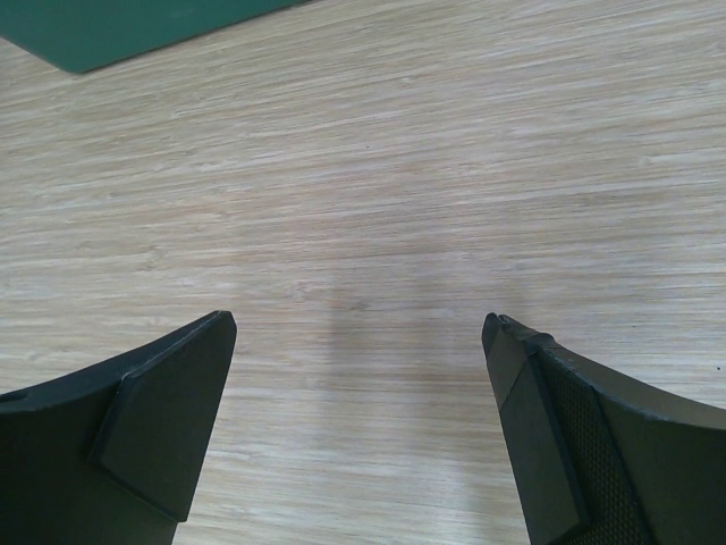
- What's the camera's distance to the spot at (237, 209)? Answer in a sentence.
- The spot at (237, 209) sits 0.262m from the camera.
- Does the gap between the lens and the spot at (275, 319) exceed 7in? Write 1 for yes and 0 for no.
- 1
